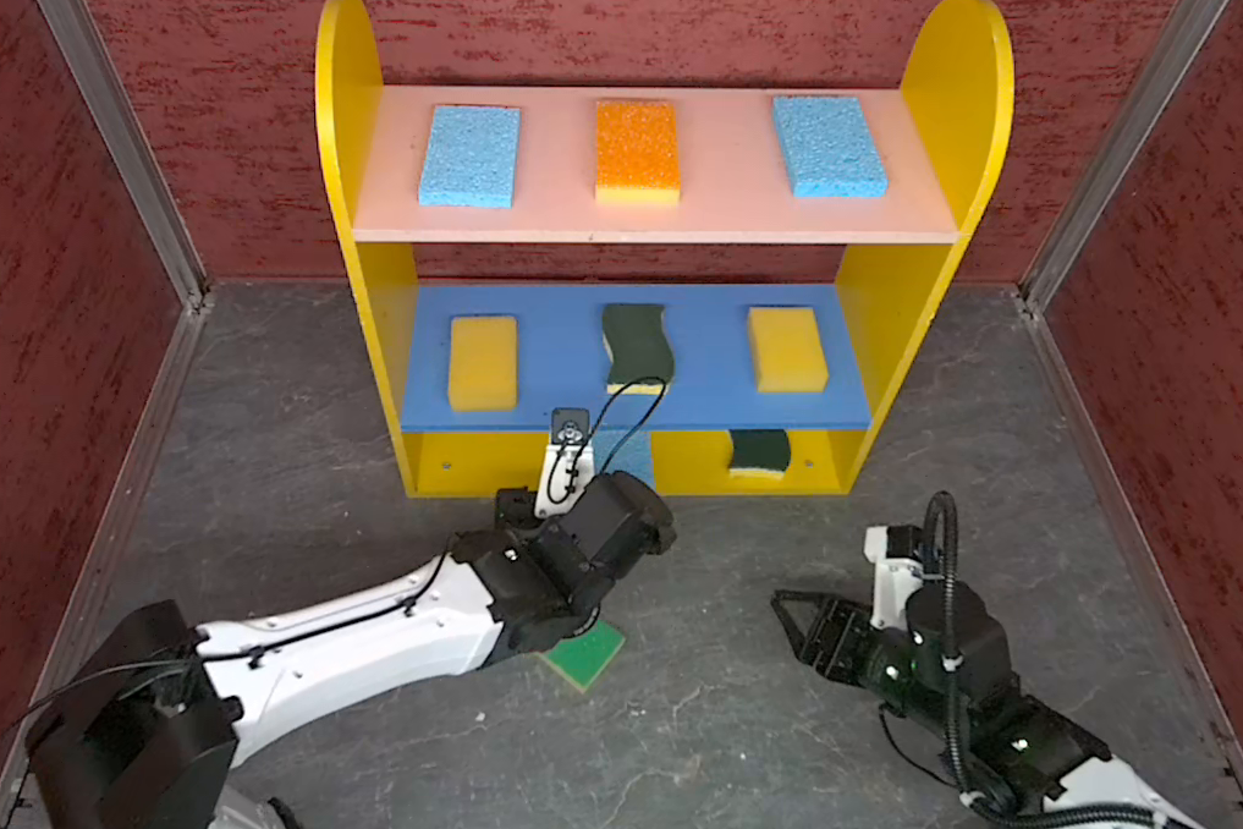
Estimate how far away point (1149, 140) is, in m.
1.043
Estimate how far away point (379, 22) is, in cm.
96.4
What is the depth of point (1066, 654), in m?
0.908
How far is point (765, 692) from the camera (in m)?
0.886
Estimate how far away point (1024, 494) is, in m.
1.032
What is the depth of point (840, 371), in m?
0.948
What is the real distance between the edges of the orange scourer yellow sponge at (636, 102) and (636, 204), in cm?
11.2
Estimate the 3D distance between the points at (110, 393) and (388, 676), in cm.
74.0
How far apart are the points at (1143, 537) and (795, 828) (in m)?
0.572
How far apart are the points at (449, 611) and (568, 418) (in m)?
0.223
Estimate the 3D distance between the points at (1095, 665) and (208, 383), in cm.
107.6
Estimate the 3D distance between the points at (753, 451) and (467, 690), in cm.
41.4
